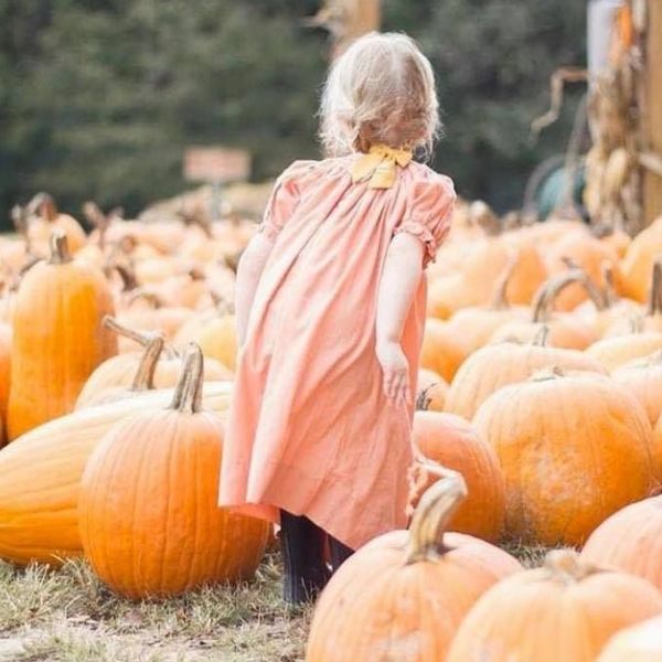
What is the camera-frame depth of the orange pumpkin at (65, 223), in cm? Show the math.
Edges: (43, 192), (43, 256)
True size parallel to the image plane: about 32.2 cm
Size in pixels = 256 - 192 = 64 px
Focal length: about 2590 px
Distance = focal length * true size / size in pixels = 2590 * 32.2 / 64 = 1303.1 cm
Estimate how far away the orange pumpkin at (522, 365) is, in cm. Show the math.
Edges: (444, 410), (591, 357)
True size parallel to the image plane: about 37.9 cm
Size in pixels = sqrt((591 - 444)^2 + (410 - 357)^2) = 156 px
Distance = focal length * true size / size in pixels = 2590 * 37.9 / 156 = 629.2 cm
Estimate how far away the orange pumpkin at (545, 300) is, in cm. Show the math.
Edges: (491, 336), (598, 335)
True size parallel to the image plane: about 30.4 cm
Size in pixels = sqrt((598 - 491)^2 + (336 - 335)^2) = 107 px
Distance = focal length * true size / size in pixels = 2590 * 30.4 / 107 = 735.9 cm
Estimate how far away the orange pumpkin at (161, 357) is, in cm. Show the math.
Edges: (74, 405), (231, 375)
True size parallel to the image plane: about 40.4 cm
Size in pixels = sqrt((231 - 74)^2 + (405 - 375)^2) = 160 px
Distance = focal length * true size / size in pixels = 2590 * 40.4 / 160 = 654.0 cm
